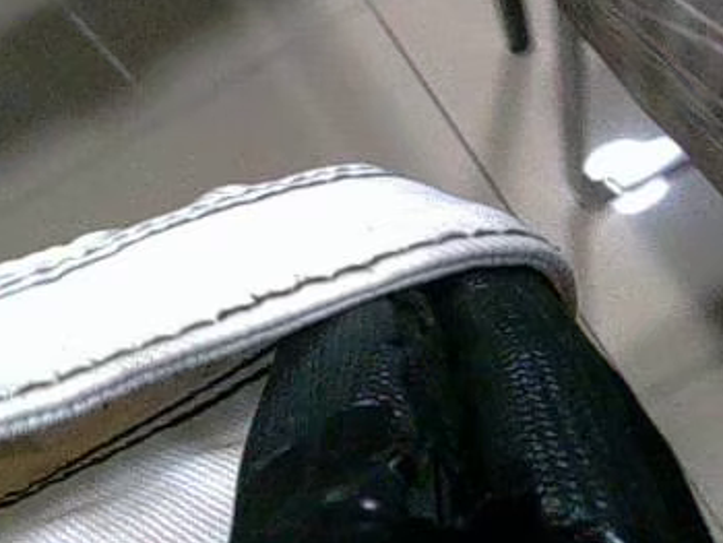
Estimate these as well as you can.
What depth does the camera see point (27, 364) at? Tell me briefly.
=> 91 millimeters, roughly.
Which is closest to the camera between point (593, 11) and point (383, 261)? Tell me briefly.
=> Going with point (383, 261).
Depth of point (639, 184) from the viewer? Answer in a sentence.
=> I'd say 778 millimeters.
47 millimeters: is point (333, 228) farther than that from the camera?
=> Yes.
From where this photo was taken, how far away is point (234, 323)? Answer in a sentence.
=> I'd estimate 76 millimeters.
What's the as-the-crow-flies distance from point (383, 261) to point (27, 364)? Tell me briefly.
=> Straight line: 43 millimeters.
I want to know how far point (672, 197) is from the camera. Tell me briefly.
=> Close to 770 millimeters.
